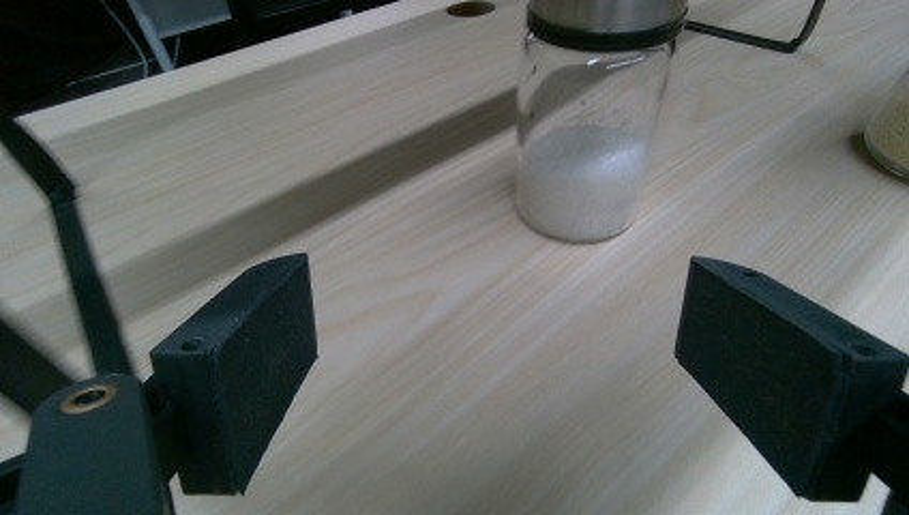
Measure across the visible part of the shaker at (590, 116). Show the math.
Real size ~ 7.1 cm
Opposite edges: (516, 108), (657, 124)
Size in pixels = sqrt((657 - 516)**2 + (124 - 108)**2) = 142 px
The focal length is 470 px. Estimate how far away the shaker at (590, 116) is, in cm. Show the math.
Depth = focal length * real size / size in pixels = 470 * 7.1 / 142 = 23.5 cm
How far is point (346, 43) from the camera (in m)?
0.52
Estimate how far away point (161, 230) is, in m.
0.29
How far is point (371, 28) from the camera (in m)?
0.55
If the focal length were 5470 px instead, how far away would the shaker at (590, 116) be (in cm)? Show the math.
Depth = focal length * real size / size in pixels = 5470 * 7.1 / 142 = 273.5 cm
